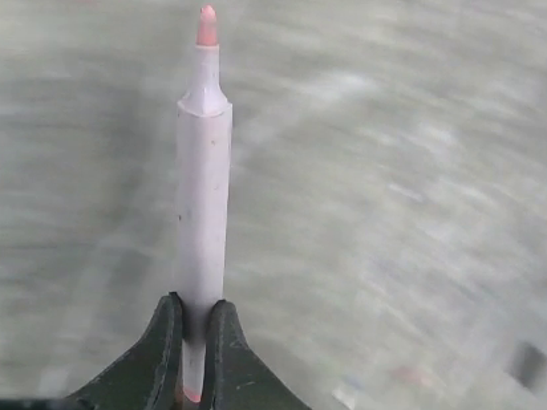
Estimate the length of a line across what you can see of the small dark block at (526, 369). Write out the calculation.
Actual size ≈ 3.3 cm
Edge pixels: (519, 383), (538, 348)
Apparent size = sqrt((538 - 519)^2 + (383 - 348)^2) = 40 px
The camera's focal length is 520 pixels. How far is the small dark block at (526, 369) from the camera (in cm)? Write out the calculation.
Depth = focal length * actual size / apparent size = 520 * 3.3 / 40 = 42.9 cm
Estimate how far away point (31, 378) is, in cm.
23.8
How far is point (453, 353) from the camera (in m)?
0.372
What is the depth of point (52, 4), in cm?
19.8
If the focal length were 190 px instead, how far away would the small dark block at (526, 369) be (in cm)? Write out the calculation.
Depth = focal length * actual size / apparent size = 190 * 3.3 / 40 = 15.7 cm
